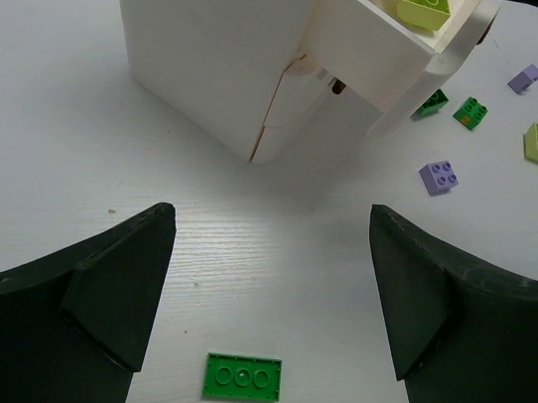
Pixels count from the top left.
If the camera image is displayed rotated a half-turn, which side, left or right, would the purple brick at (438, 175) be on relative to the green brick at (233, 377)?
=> left
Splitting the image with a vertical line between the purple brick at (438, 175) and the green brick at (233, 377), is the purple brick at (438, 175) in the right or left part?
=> right
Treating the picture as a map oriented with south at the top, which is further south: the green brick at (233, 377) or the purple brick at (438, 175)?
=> the purple brick
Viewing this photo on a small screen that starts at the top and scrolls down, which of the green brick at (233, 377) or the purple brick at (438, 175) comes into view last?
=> the green brick
